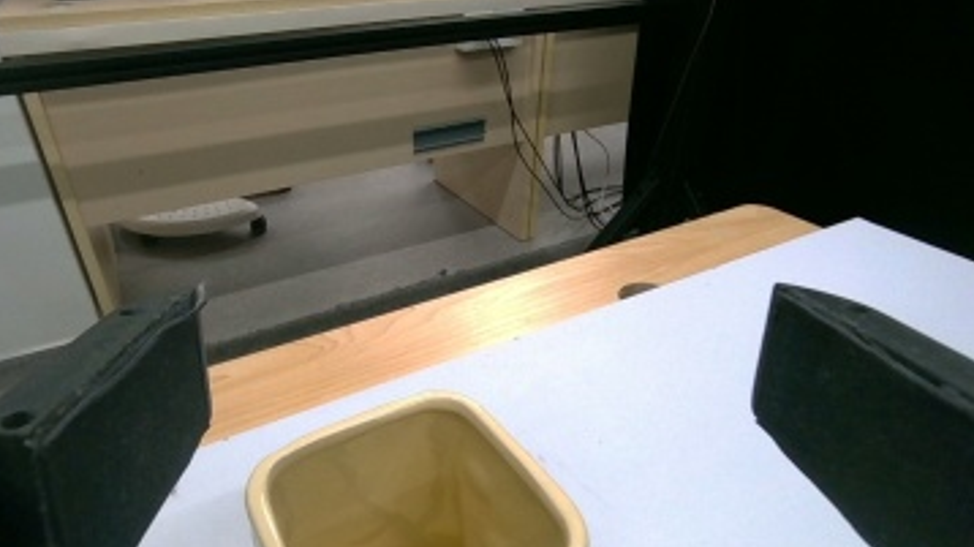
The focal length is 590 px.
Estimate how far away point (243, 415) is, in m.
0.382
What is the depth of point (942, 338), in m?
0.406
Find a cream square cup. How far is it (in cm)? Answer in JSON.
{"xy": [409, 510], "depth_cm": 22.6}
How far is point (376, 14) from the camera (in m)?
1.265
